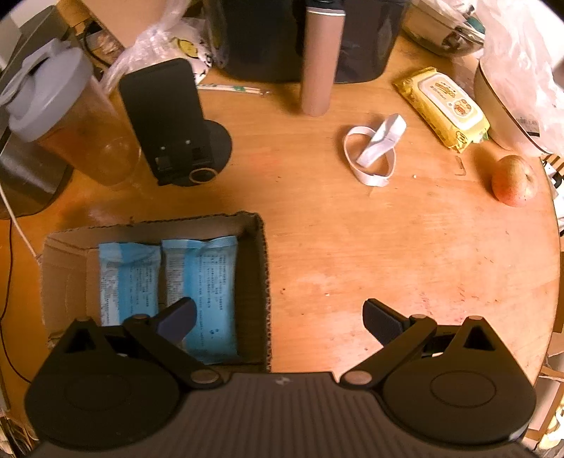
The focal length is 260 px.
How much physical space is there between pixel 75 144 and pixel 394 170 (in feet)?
1.082

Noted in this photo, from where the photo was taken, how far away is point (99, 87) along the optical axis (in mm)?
162

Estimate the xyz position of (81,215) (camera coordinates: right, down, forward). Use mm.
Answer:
(-249, -27, 259)

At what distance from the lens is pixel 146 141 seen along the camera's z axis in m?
0.197

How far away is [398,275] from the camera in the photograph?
252 millimetres

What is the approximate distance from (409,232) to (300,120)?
7.08 inches

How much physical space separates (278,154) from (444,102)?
0.236m

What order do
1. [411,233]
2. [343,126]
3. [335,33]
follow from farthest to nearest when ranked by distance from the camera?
[343,126] → [411,233] → [335,33]

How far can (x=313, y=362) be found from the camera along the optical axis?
0.233 metres

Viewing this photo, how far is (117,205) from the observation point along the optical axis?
0.860 feet

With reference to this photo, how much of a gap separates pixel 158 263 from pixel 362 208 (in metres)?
0.217

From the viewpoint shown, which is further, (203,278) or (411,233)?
(411,233)

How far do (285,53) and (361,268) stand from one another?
0.253 metres

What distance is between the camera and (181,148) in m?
0.211

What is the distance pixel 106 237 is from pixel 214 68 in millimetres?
265

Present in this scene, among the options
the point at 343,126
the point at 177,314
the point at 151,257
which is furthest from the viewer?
the point at 343,126

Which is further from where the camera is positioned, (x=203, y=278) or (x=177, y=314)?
(x=203, y=278)

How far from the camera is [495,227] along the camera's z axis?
0.267 metres

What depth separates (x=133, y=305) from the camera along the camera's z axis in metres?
0.220

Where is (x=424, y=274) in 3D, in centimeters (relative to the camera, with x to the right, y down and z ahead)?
(15.7, 4.1, 25.3)

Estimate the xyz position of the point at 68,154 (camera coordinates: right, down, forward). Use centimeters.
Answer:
(-19.1, -7.5, 17.1)

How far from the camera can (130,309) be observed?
219 mm

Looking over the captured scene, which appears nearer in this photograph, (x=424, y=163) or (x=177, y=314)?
(x=177, y=314)
